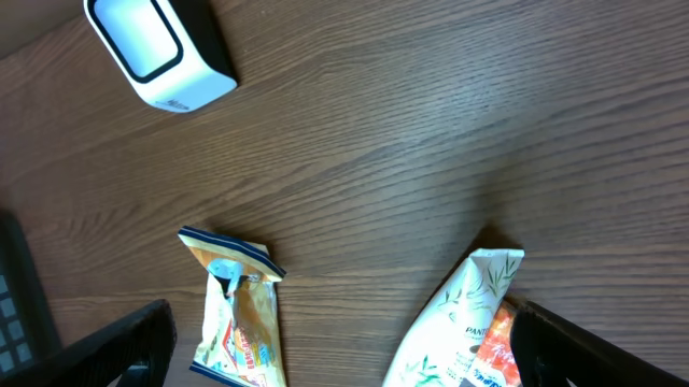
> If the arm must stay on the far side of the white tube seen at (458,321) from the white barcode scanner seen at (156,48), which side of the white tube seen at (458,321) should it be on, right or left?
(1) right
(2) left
1
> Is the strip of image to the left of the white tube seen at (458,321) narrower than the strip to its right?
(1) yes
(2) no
2
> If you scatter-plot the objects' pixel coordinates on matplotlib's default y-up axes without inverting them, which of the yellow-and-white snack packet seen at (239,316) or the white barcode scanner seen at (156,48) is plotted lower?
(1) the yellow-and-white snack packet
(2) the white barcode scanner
2
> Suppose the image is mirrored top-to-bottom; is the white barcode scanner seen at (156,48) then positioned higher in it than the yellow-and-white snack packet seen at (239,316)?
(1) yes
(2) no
2
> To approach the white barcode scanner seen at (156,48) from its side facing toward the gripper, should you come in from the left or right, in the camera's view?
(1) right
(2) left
1
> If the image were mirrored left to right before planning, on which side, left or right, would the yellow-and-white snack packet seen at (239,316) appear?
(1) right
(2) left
1
